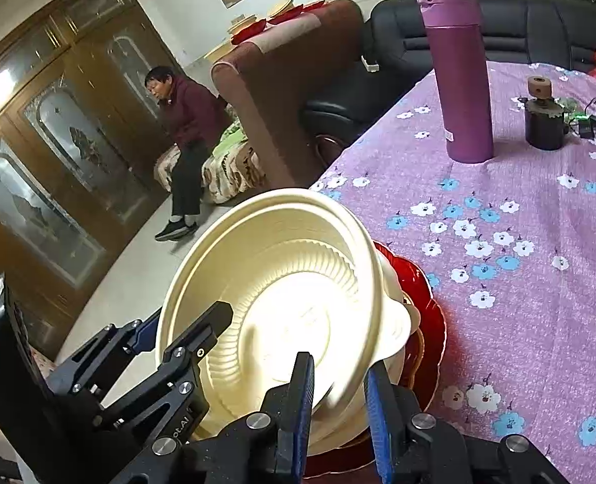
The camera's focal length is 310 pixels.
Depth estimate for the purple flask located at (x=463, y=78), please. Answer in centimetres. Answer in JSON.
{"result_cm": 27.4}

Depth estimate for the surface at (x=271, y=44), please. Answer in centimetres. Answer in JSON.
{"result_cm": 117.2}

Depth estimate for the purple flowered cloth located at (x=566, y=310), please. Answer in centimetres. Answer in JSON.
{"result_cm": 18.1}

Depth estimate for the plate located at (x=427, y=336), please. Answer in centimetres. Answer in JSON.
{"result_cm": 19.5}

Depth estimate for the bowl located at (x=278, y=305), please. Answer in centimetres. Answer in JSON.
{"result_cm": 19.8}

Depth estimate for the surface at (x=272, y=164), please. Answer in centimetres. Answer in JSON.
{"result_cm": 153.1}

